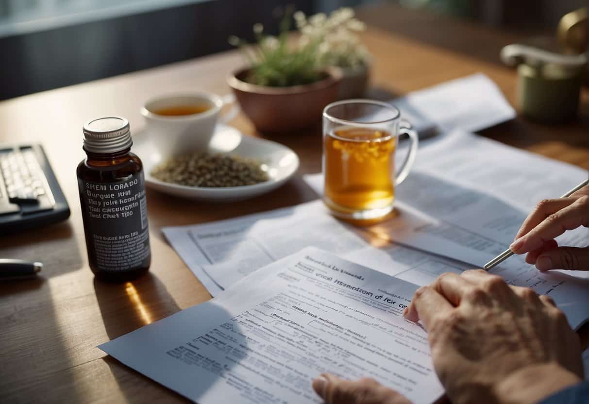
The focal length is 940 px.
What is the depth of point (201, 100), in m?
1.10
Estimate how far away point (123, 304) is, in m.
0.84
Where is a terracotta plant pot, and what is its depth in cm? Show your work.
Pixel: (285, 102)
Edge pixels: (239, 103), (337, 98)
Span in pixels = √((337 − 239)² + (103 − 98)²) = 98 px
Physical span ≈ 11.9 cm
Depth = focal length × physical span ÷ span in pixels = 940 × 11.9 ÷ 98 = 114.1 cm
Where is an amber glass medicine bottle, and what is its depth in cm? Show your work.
Pixel: (113, 201)
Edge pixels: (104, 118), (122, 280)
Span in pixels = √((122 − 104)² + (280 − 118)²) = 163 px
Physical span ≈ 14.3 cm
Depth = focal length × physical span ÷ span in pixels = 940 × 14.3 ÷ 163 = 82.5 cm
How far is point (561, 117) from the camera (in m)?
1.19
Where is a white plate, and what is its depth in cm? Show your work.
Pixel: (231, 146)
Edge pixels: (143, 167), (298, 163)
Span in pixels = √((298 − 143)² + (167 − 163)²) = 155 px
Physical span ≈ 17.5 cm
Depth = focal length × physical span ÷ span in pixels = 940 × 17.5 ÷ 155 = 106.1 cm
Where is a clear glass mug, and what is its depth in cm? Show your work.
Pixel: (363, 157)
Edge pixels: (359, 219), (367, 99)
Span in pixels = √((367 − 359)² + (219 − 99)²) = 120 px
Physical span ≈ 12.3 cm
Depth = focal length × physical span ÷ span in pixels = 940 × 12.3 ÷ 120 = 96.3 cm
